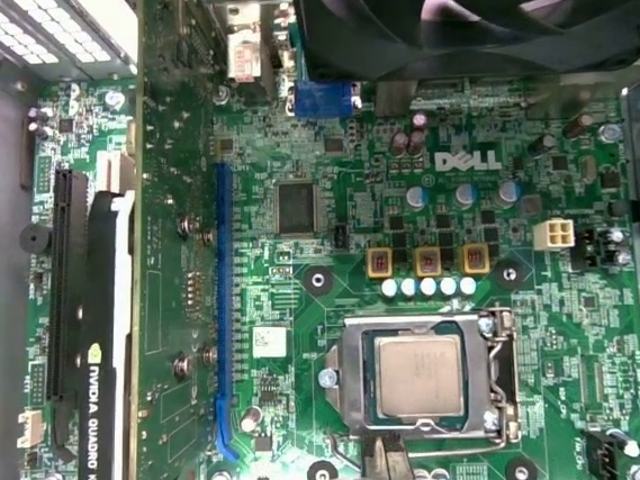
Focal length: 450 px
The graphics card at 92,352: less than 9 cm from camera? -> No
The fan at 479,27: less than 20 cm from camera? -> Yes
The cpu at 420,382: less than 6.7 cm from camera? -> No
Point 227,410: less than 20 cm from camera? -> Yes
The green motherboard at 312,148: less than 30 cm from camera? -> Yes
